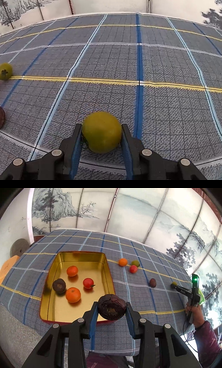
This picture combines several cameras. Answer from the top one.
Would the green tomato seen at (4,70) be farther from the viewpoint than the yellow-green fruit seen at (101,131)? Yes.
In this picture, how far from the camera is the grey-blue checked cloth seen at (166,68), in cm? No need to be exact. 20 cm.
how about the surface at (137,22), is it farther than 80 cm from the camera No.
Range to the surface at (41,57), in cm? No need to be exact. 25 cm.
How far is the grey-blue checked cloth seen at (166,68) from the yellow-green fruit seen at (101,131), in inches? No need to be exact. 6 in.
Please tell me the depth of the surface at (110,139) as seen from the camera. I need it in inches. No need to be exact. 4 in.
